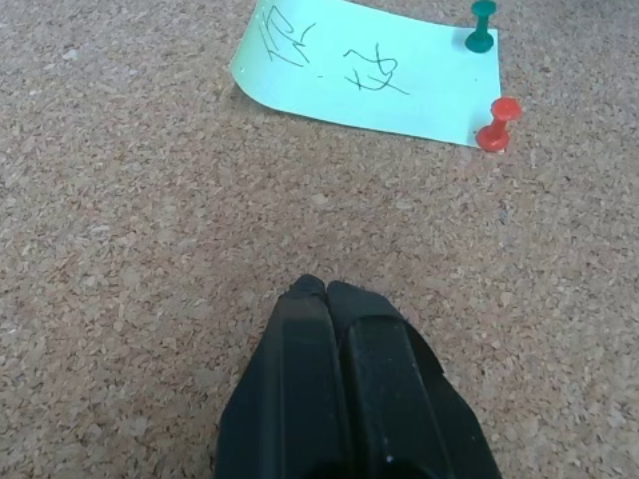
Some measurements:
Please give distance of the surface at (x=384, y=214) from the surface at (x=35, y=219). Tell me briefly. Just about 7.9 cm.
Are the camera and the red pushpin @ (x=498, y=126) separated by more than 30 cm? no
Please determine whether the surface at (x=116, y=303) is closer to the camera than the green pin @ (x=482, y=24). yes
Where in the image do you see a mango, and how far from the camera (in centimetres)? I don't see a mango.
